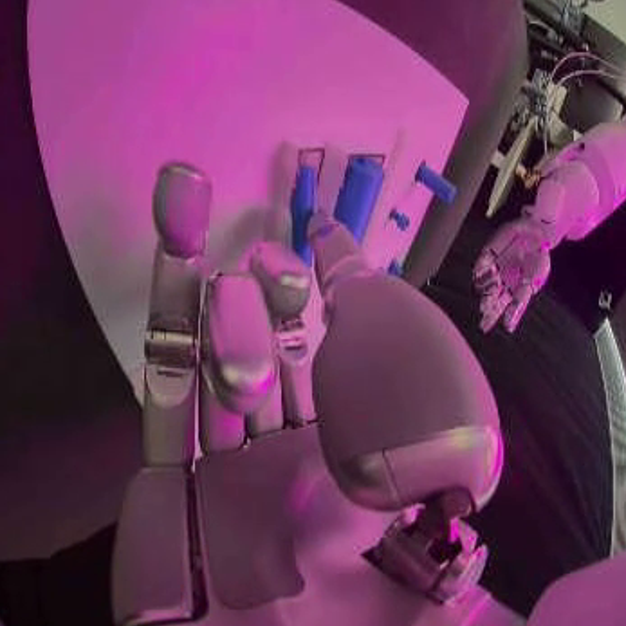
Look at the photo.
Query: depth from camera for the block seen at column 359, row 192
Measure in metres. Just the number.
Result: 0.15
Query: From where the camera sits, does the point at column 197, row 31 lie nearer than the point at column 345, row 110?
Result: yes
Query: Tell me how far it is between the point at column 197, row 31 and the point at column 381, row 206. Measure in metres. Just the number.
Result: 0.19
